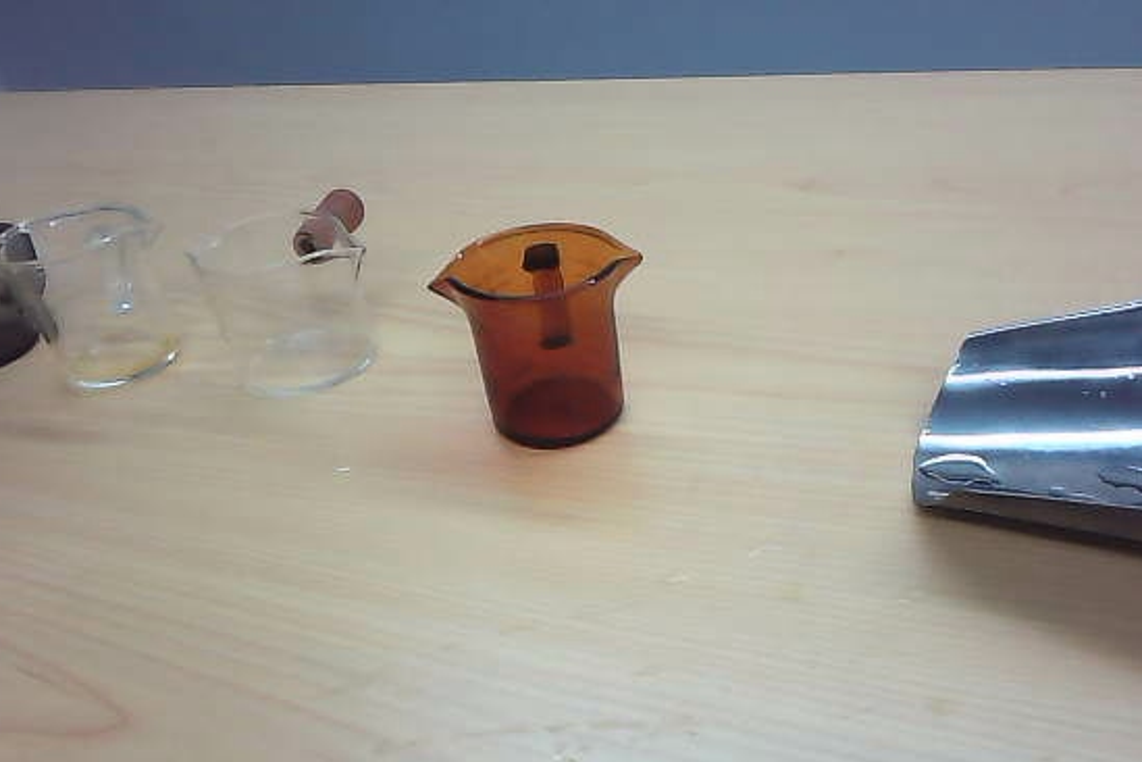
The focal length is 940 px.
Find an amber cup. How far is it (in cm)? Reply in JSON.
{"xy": [541, 336], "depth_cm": 30.6}
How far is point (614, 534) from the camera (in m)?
0.296
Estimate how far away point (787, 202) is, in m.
0.481
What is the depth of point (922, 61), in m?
0.626
